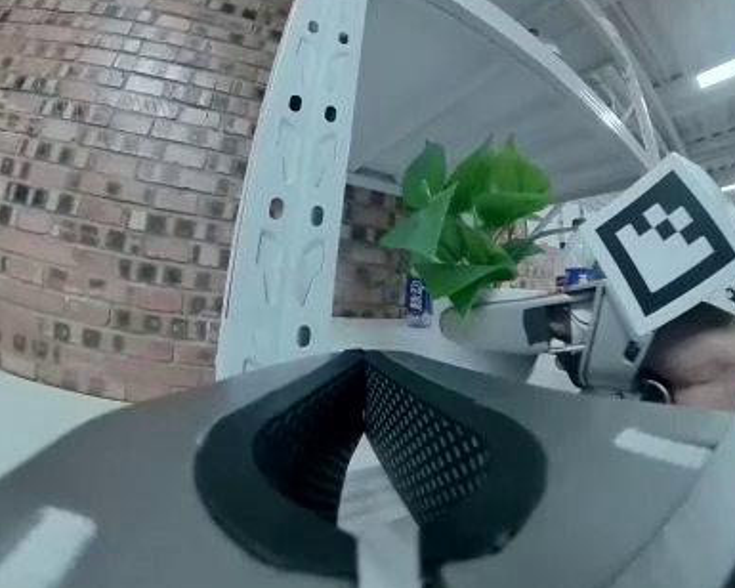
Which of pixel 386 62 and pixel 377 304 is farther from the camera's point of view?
pixel 377 304

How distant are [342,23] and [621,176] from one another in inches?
34.31

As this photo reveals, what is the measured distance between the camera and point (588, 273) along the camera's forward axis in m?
0.439

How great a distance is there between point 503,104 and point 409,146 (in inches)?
9.73

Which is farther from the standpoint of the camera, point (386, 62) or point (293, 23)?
point (386, 62)

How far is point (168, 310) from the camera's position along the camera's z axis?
63.3cm

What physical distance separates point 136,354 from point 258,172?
2.390ft

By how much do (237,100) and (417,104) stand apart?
21.52 inches

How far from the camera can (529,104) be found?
1.223ft

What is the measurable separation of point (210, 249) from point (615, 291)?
752 millimetres

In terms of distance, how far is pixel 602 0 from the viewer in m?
0.510

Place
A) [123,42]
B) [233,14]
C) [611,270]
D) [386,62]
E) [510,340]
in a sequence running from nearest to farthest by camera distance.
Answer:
[611,270] < [510,340] < [386,62] < [123,42] < [233,14]

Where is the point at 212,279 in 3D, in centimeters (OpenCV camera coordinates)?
(-38.2, -2.1, 67.3)

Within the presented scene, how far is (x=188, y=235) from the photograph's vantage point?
2.079 ft

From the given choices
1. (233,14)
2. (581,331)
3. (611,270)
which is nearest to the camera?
(611,270)

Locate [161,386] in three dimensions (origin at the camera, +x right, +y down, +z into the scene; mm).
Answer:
(-497, 254, 640)

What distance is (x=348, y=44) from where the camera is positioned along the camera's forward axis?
0.136 metres

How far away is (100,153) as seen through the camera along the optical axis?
1.644 ft

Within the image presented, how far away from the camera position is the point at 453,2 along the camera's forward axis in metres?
0.173

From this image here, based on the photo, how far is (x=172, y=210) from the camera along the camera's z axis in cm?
60.8

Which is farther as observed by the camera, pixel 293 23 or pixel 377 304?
pixel 377 304

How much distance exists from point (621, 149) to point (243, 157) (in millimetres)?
881

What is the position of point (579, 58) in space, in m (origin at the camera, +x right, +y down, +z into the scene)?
(0.703, -0.703, 0.590)
